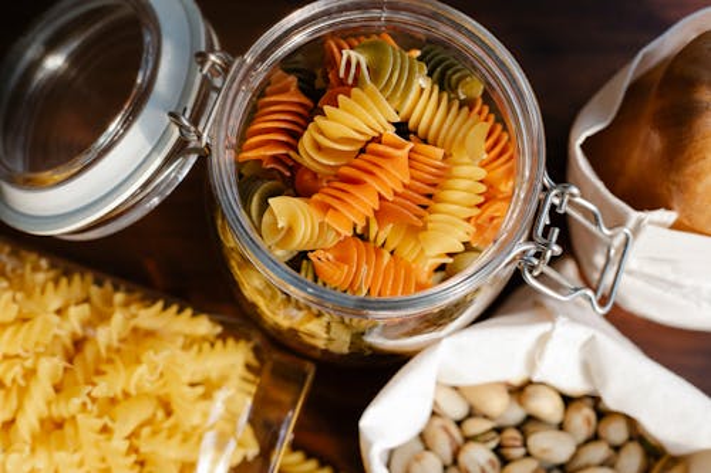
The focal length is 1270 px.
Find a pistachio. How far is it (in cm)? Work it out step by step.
Location: (488, 398)
Endpoints: (460, 391), (508, 402)
Size in pixels = √((508 − 460)² + (402 − 391)²) = 49 px
Real size ≈ 1.6 cm
Distance from the camera = focal length × real size / size in pixels = 1270 × 1.6 / 49 = 41.5 cm
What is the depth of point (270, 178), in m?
0.366
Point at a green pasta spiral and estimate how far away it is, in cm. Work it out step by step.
Location: (391, 70)
Endpoints: (364, 41), (413, 93)
Size in pixels = √((413 − 364)² + (93 − 41)²) = 71 px
Real size ≈ 2.0 cm
Distance from the camera = focal length × real size / size in pixels = 1270 × 2.0 / 71 = 35.8 cm
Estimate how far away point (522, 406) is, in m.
0.424
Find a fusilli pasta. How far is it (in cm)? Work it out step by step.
Location: (366, 269)
Endpoints: (309, 257), (427, 284)
Size in pixels = √((427 − 309)² + (284 − 257)²) = 121 px
Real size ≈ 3.3 cm
Distance from the camera = focal length × real size / size in pixels = 1270 × 3.3 / 121 = 34.6 cm
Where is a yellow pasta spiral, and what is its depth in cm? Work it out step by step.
Location: (454, 208)
Endpoints: (434, 254), (482, 144)
Size in pixels = √((482 − 434)² + (254 − 144)²) = 120 px
Real size ≈ 3.3 cm
Distance from the camera = focal length × real size / size in pixels = 1270 × 3.3 / 120 = 34.9 cm
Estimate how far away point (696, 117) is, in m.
0.352
